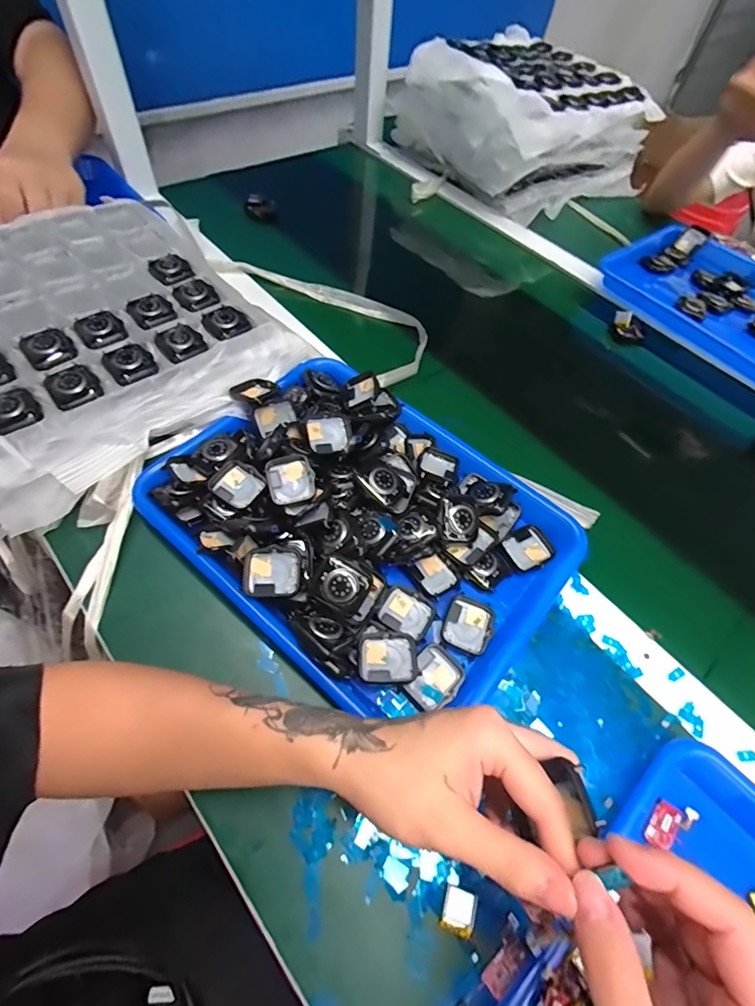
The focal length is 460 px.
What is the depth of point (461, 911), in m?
0.275
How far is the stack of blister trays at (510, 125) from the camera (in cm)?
80.6
